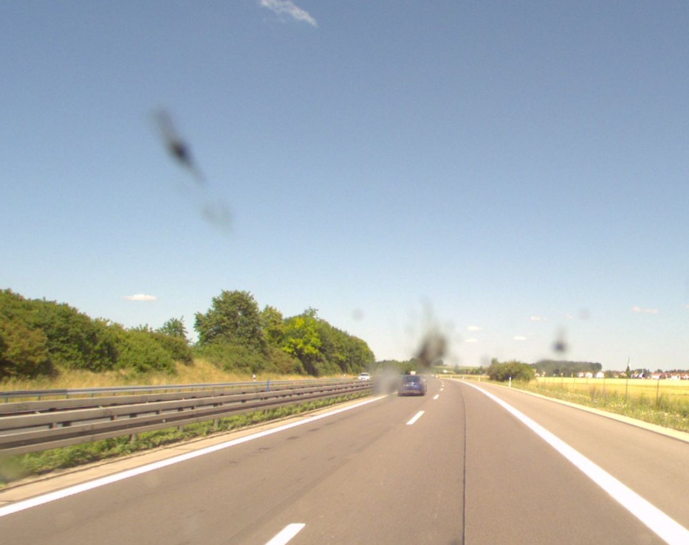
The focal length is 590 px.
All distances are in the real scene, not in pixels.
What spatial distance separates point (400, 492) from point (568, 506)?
2183 millimetres

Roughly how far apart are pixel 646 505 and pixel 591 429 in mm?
8704

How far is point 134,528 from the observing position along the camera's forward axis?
6224 millimetres

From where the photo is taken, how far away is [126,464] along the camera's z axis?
1105 centimetres

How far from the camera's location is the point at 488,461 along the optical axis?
9.30 metres

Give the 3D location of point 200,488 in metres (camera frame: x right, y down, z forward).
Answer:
(-1.91, 2.94, 8.32)

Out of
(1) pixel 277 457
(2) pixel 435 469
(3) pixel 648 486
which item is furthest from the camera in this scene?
(1) pixel 277 457

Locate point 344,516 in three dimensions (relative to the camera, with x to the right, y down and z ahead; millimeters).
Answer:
(22, 2562, 6109)

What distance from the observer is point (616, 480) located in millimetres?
7156

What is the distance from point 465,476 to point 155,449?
7.36 metres

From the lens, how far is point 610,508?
5659mm

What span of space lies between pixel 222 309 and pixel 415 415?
63.4m

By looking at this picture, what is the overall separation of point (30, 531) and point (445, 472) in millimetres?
5070

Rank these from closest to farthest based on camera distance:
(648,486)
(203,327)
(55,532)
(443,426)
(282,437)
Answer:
(55,532) < (648,486) < (282,437) < (443,426) < (203,327)

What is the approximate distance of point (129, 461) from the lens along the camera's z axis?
1149 centimetres

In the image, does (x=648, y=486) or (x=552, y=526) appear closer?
(x=552, y=526)

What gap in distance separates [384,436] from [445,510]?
26.9 ft

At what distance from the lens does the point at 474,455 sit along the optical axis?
32.9ft

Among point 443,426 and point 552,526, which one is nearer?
point 552,526

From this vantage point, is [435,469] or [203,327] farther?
[203,327]

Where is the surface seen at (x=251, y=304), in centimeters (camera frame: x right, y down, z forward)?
(-1134, 449, 8152)

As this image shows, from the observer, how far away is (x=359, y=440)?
44.1ft

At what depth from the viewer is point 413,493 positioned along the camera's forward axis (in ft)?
23.4
